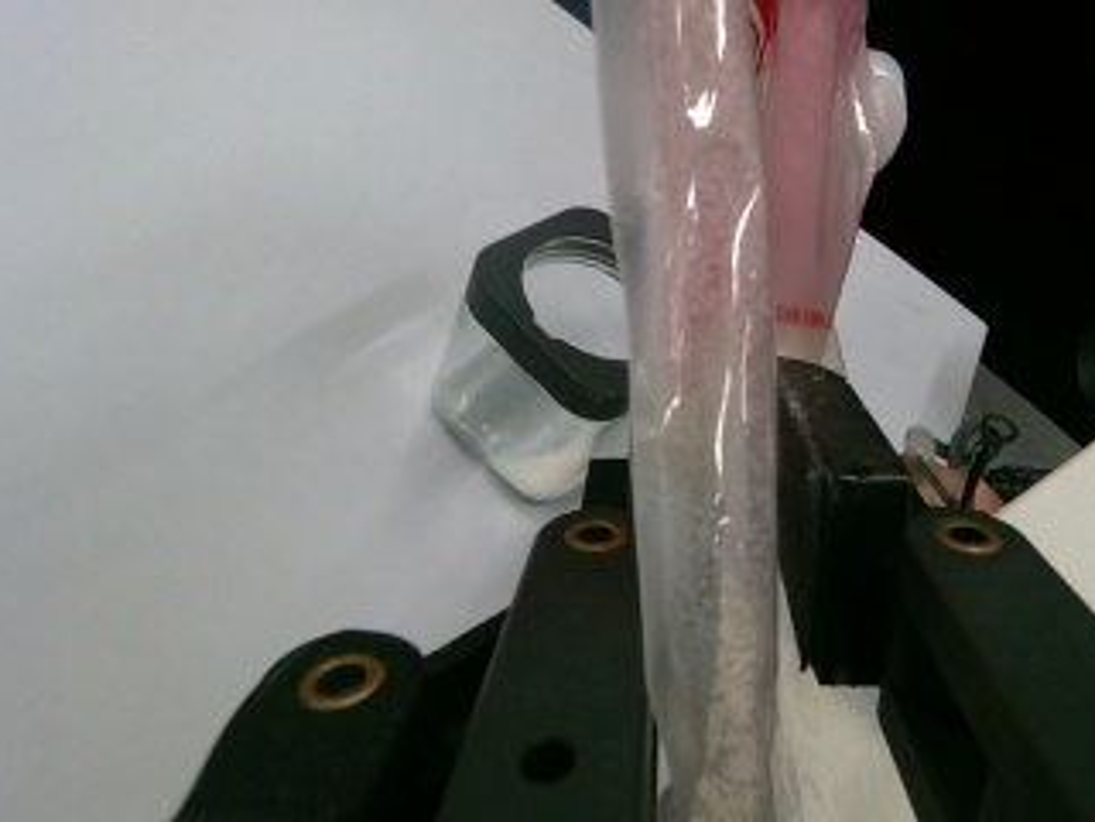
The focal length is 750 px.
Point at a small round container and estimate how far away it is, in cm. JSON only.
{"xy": [525, 392], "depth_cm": 26.1}
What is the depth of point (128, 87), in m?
0.33
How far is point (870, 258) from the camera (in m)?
0.50
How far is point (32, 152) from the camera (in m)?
0.29
